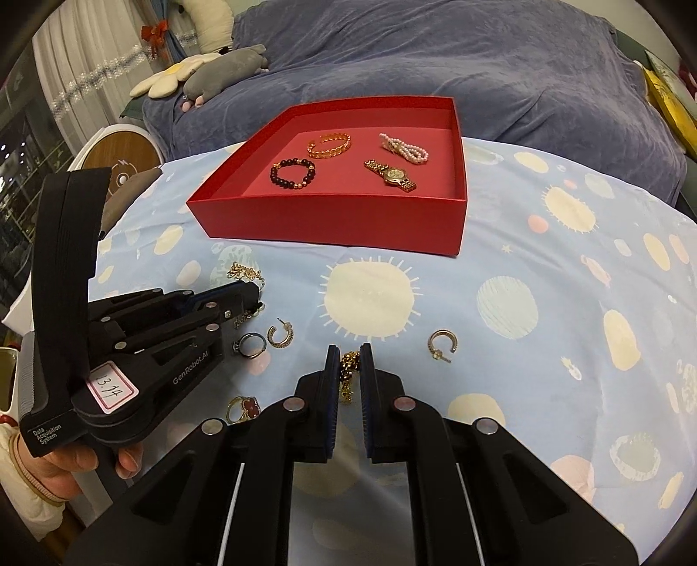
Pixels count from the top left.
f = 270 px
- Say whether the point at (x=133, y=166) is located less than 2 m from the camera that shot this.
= yes
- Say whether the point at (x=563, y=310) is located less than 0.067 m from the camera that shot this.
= no
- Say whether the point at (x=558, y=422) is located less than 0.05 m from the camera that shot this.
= no
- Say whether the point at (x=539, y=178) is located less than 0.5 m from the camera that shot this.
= yes
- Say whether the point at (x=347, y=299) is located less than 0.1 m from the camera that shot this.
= no
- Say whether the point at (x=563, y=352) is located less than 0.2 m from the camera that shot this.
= yes
